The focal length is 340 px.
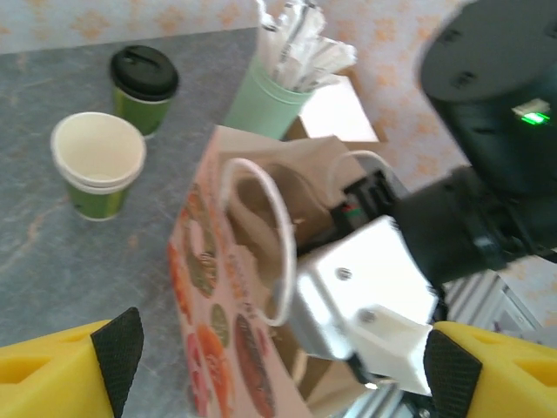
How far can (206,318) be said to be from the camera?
321mm

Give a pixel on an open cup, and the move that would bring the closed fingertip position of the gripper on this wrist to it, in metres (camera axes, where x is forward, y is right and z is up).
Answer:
(97, 162), offset (0.338, -0.225, 0.095)

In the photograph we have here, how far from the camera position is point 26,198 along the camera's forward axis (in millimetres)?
421

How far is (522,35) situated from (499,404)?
0.11 metres

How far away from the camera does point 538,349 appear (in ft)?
0.24

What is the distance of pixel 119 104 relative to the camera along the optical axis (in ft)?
1.51

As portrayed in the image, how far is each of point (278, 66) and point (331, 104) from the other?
0.29 m

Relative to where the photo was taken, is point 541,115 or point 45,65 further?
point 45,65

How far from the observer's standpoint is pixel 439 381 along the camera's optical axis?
0.09m

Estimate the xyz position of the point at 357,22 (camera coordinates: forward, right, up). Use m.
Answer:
(0.759, 0.185, 0.419)

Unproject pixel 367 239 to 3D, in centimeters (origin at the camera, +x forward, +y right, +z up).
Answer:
(16.7, 4.6, -1.5)

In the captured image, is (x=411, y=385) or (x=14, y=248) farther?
(x=14, y=248)

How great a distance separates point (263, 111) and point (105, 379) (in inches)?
19.20

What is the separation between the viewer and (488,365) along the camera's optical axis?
6.7 cm

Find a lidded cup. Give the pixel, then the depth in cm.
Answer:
[144, 77], 43.3 cm

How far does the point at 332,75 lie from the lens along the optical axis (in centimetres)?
47.2

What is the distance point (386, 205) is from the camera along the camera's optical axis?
20.5 cm

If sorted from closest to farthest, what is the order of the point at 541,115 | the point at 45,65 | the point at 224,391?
the point at 541,115 < the point at 224,391 < the point at 45,65

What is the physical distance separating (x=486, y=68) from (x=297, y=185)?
0.16 m

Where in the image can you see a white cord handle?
(286, 234)
